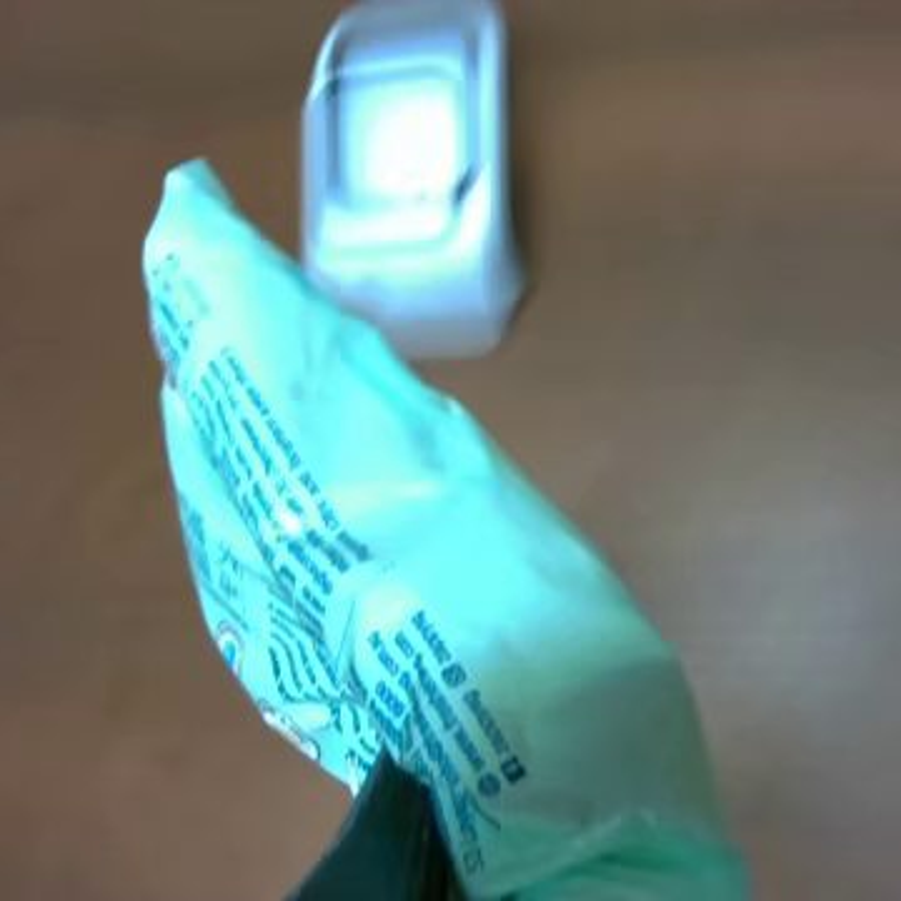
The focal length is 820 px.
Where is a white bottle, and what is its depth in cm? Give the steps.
Location: (409, 246)
Edge pixels: (305, 187), (507, 172)
Size in the image = √((507 - 305)² + (187 - 172)²) = 203 px
Actual size ≈ 9.5 cm
Depth = focal length · actual size / size in the image = 820 · 9.5 / 203 = 38.4 cm
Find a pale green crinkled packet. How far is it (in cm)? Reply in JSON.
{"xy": [431, 629], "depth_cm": 7.6}
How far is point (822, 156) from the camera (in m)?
0.392
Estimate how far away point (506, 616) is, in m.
0.077
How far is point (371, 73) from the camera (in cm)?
36.8
